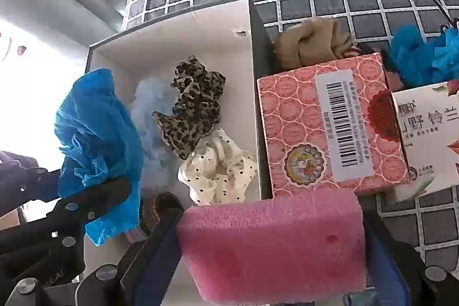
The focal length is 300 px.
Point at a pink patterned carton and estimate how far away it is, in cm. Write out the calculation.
Pixel: (332, 124)
Opposite edges: (266, 142), (395, 118)
Size in the image = √((395 - 266)² + (142 - 118)²) = 131 px
Actual size ≈ 7.4 cm
Distance from the camera = focal length · actual size / size in the image = 300 · 7.4 / 131 = 16.9 cm
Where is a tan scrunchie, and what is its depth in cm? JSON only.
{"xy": [312, 42], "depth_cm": 27.7}
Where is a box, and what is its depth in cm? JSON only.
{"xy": [167, 37], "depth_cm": 30.9}
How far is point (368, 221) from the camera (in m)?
0.100
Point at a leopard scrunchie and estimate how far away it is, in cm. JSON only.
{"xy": [191, 105], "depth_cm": 29.6}
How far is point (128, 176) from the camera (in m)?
0.161
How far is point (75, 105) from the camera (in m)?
0.124
